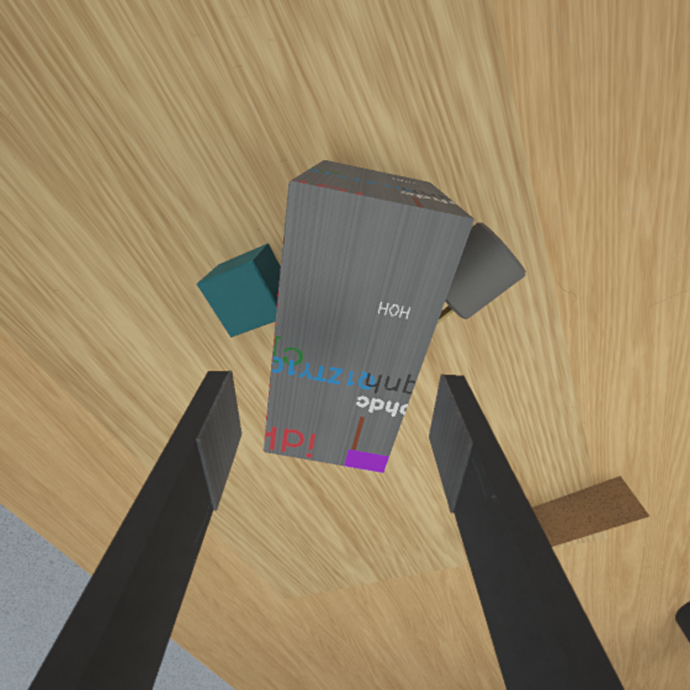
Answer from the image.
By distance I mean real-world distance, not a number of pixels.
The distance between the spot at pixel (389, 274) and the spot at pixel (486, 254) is 6.8 centimetres.
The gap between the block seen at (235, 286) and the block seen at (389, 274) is 0.5 centimetres.
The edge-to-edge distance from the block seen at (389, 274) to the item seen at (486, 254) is 0.5 centimetres.
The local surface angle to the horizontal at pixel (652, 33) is 0°.
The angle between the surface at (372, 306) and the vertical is 90°.
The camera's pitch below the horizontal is 59°.
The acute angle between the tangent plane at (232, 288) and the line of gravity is 90°.
